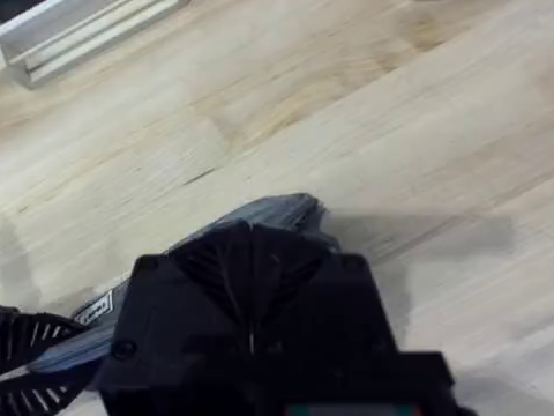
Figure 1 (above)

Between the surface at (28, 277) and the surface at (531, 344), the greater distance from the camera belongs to the surface at (28, 277).
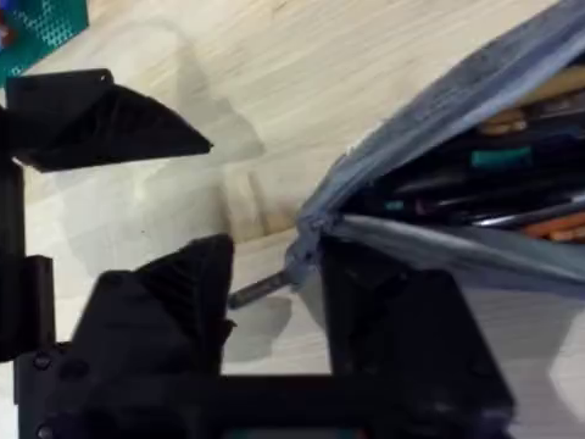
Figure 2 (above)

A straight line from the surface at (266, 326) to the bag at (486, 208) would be 0.163 m long.
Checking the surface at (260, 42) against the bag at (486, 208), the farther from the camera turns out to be the surface at (260, 42).
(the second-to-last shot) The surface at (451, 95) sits 0.353 m from the camera.
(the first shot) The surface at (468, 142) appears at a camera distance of 0.345 m.
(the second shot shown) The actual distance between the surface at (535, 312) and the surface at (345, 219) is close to 0.105 m.
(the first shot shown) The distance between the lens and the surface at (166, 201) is 0.367 m.
